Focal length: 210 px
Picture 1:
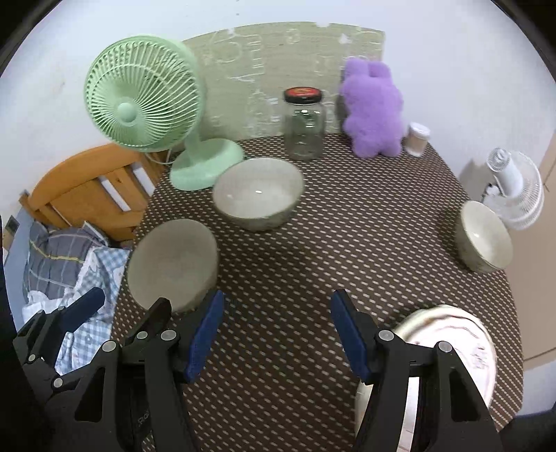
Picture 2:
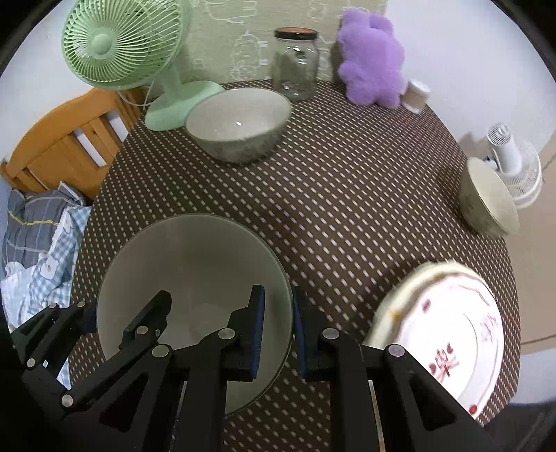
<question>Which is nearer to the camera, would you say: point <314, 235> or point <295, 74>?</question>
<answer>Point <314, 235> is nearer.</answer>
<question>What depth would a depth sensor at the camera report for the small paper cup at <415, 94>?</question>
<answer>The camera is 0.303m from the small paper cup at <415, 94>.</answer>
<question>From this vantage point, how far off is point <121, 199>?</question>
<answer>It's 0.247m away.</answer>
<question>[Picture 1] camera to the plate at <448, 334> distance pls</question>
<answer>Close to 0.164m.</answer>
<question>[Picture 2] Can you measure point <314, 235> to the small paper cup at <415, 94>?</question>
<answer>About 0.399m, straight-line.</answer>
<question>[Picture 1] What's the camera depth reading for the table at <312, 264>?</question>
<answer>Maybe 0.283m.</answer>
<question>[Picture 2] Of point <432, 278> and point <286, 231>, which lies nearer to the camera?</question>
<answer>Should be point <432, 278>.</answer>
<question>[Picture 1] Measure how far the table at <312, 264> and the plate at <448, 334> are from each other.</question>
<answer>Looks like 0.201m.</answer>
